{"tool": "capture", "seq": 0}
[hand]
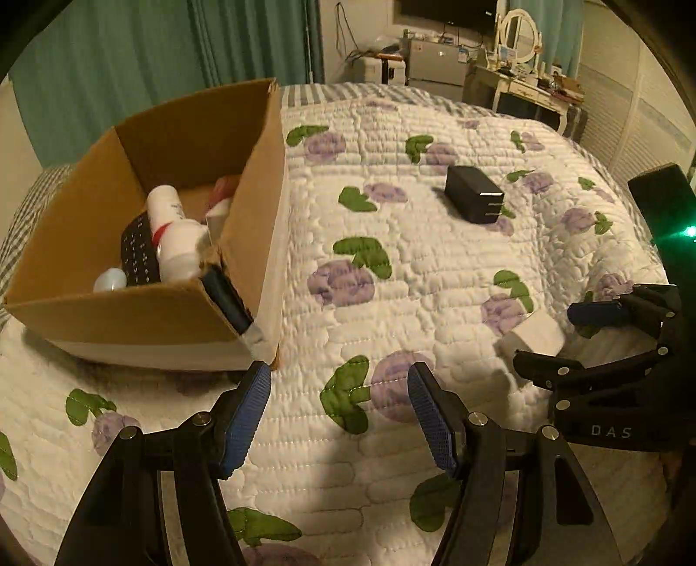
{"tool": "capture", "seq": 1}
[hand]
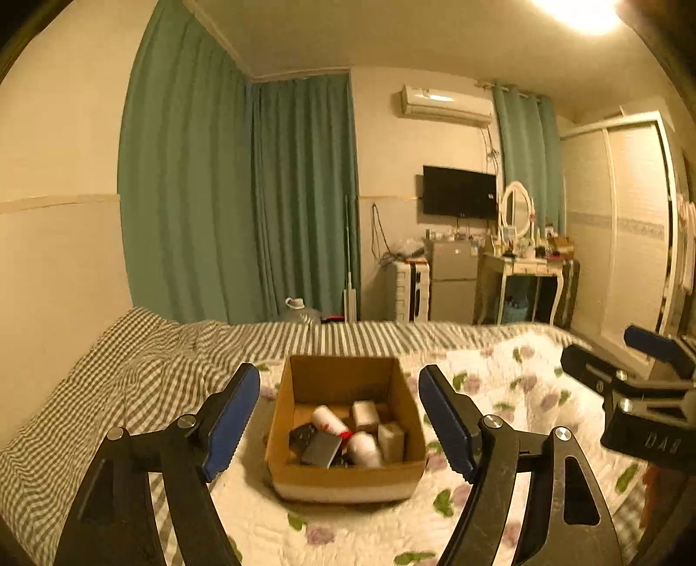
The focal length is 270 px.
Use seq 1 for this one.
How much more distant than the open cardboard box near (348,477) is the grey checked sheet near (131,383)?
My estimate is 16.5 cm.
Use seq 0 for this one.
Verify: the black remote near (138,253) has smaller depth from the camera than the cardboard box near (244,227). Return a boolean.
false
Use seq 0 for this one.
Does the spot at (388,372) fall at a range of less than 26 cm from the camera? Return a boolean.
true
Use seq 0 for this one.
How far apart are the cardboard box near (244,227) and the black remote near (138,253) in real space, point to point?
Approximately 16.3 cm.
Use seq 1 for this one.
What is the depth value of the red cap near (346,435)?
It's 36.3 cm away.
